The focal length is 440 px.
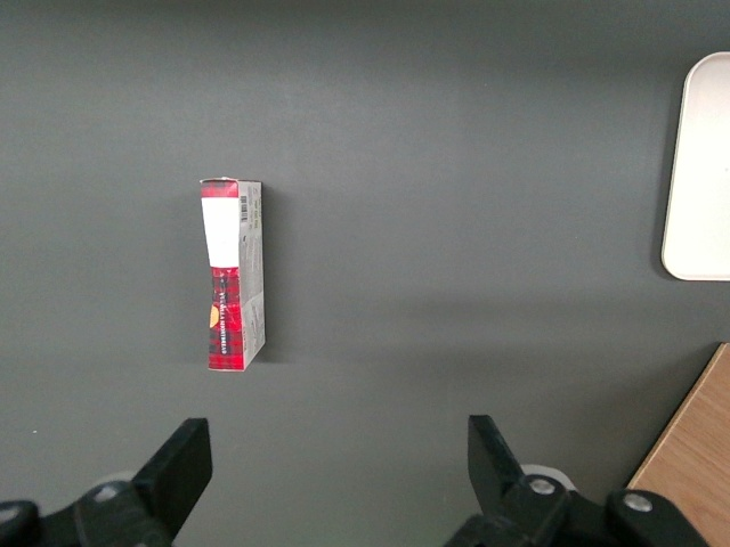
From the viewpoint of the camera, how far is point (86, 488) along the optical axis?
65.3 centimetres

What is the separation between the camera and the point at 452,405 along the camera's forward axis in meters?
0.587

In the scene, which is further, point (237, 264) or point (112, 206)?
point (112, 206)

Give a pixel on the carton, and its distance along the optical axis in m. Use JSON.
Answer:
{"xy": [233, 274], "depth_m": 0.446}

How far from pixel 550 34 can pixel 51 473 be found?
844 mm

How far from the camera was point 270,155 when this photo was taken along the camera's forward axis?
1.701ft

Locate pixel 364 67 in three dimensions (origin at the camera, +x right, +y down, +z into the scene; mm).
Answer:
(-4, -240, 499)

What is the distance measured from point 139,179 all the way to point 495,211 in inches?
16.78

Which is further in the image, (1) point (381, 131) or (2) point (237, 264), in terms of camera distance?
(1) point (381, 131)

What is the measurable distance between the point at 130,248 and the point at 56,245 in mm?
91

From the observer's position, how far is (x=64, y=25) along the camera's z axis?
0.490 m

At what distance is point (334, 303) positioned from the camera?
557 millimetres

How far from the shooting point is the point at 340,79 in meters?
0.502

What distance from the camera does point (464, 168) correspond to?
0.522m

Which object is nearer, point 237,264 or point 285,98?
point 237,264

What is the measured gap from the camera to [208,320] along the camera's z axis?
1.904ft

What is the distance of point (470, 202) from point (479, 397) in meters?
0.255

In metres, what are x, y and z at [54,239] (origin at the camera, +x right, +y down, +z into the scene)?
(-0.384, -0.048, 0.537)
